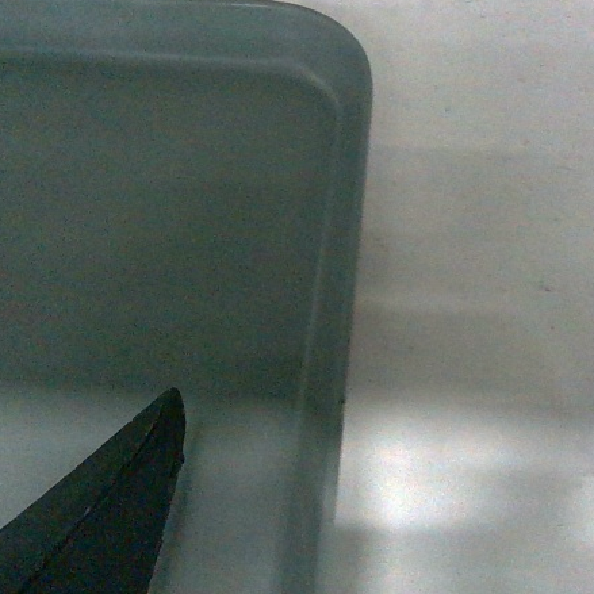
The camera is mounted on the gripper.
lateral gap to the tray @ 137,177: Left: 7 cm.
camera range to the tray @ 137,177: 14 cm.
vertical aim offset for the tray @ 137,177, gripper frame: Up: 2 cm.
